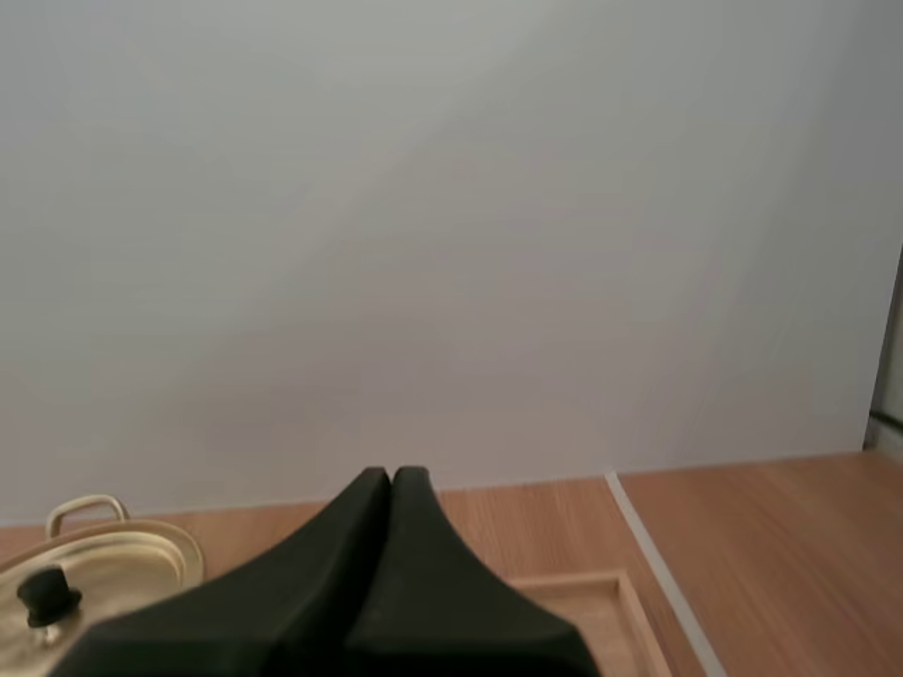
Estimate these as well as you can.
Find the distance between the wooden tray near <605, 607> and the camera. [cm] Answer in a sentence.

The camera's distance to the wooden tray near <605, 607> comes out to 43.3 cm.

